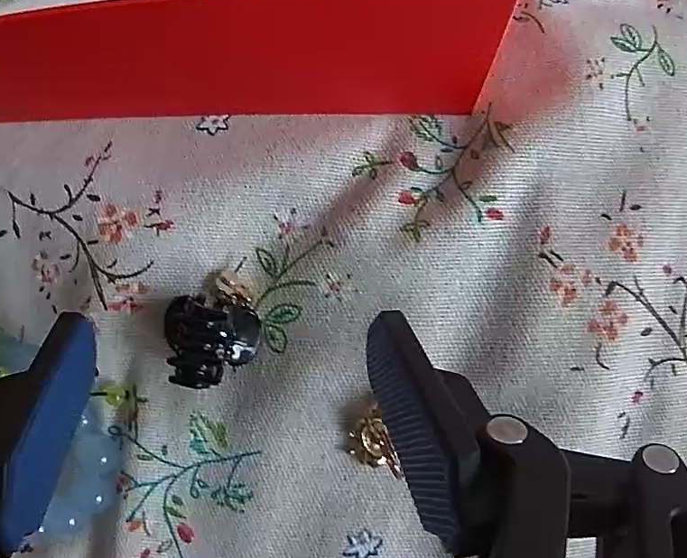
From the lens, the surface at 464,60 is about 0.116 m away.
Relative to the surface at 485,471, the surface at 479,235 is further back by 0.058 m.
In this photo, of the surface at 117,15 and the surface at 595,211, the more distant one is the surface at 595,211.
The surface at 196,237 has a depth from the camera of 0.141 m.
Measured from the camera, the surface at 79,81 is 0.123 m away.
